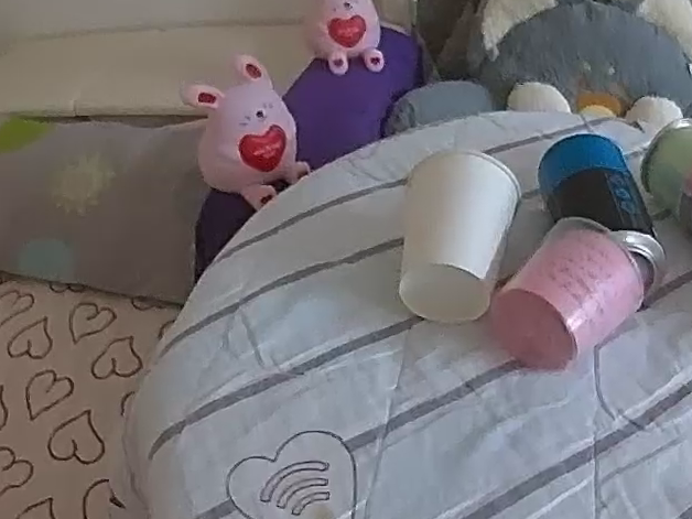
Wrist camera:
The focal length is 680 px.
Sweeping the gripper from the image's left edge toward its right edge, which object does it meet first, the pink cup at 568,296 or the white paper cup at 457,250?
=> the white paper cup
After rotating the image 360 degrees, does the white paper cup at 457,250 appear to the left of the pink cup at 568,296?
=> yes
